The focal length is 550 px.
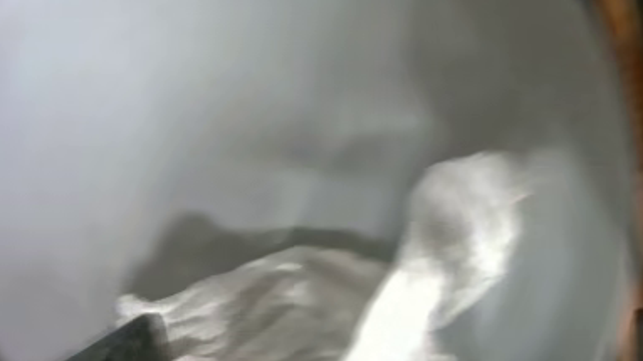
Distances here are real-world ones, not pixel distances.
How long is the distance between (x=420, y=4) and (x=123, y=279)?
4.11 inches

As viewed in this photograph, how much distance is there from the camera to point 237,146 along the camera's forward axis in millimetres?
146

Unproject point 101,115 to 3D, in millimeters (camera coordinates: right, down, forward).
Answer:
(-57, -17, 151)

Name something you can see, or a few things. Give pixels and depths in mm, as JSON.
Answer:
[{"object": "pale grey-green round plate", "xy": [118, 64], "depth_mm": 150}, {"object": "crumpled white tissue paper", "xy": [282, 350], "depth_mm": 141}]

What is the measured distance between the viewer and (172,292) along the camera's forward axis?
0.493 feet

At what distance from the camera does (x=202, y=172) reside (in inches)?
5.82

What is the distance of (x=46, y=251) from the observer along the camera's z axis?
153 millimetres

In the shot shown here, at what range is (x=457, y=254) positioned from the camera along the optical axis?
133mm

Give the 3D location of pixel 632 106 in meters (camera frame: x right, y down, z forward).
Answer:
(0.079, -0.019, 0.129)

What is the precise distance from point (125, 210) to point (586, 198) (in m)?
0.119

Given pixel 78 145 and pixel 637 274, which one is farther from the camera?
pixel 78 145

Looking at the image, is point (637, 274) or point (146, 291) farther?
point (146, 291)

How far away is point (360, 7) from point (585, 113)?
0.210 feet

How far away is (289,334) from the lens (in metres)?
0.141

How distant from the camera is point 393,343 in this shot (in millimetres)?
134

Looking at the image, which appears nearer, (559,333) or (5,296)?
(559,333)

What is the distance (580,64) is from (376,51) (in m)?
0.052

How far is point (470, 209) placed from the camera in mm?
133
